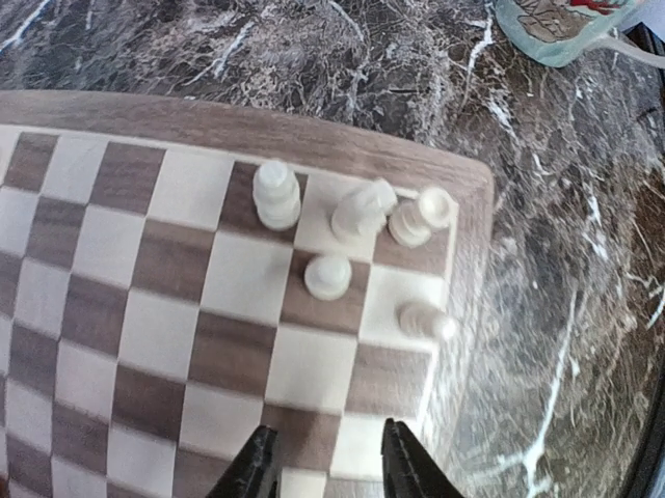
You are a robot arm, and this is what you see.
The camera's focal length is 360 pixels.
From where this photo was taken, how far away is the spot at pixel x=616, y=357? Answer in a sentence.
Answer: The distance from the camera to the spot at pixel x=616, y=357 is 0.172 meters.
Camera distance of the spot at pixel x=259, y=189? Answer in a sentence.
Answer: Judging by eye, the spot at pixel x=259, y=189 is 0.100 meters from the camera.
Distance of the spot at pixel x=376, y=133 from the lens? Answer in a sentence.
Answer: The distance from the camera to the spot at pixel x=376, y=133 is 0.145 meters.
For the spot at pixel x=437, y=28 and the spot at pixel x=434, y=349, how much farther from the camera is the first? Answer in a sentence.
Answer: Along the optical axis, the spot at pixel x=437, y=28 lies beyond the spot at pixel x=434, y=349 by 0.066 meters.
